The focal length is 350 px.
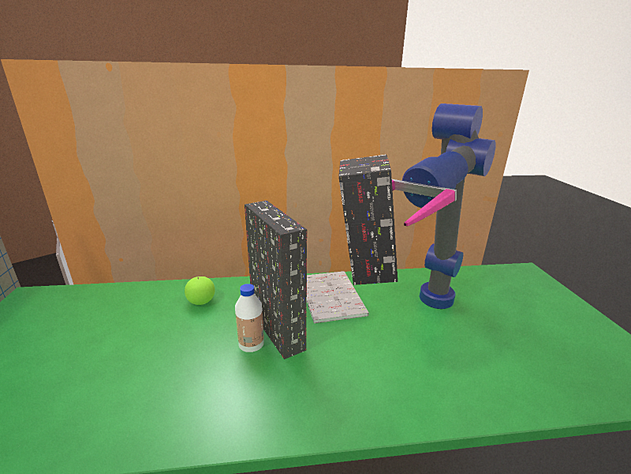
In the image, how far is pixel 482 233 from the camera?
1451 millimetres

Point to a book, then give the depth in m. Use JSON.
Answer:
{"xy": [333, 298], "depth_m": 0.972}

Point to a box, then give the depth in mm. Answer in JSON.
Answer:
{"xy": [369, 219], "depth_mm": 494}

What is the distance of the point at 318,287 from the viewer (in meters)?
1.017

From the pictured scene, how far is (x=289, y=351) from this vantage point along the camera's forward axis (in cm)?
77.6

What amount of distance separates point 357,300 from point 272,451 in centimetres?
45.8

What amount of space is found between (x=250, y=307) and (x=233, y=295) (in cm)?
25.8

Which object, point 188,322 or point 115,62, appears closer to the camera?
point 188,322

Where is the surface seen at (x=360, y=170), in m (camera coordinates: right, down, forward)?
(0.060, -0.090, 0.474)

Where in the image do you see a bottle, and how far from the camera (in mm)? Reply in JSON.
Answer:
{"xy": [249, 320], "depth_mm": 759}

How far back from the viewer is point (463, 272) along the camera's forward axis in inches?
44.47

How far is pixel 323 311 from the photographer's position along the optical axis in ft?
3.008

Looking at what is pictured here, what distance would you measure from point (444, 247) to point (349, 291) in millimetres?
287

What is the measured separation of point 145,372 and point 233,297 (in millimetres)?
302

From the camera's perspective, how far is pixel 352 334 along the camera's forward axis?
855 millimetres

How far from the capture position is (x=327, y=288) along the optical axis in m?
1.014

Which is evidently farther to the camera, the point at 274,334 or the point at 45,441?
the point at 274,334

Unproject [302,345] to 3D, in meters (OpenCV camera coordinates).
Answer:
(-0.029, 0.244, 0.790)

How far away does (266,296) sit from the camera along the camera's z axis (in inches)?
31.30

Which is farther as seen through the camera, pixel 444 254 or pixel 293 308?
pixel 444 254
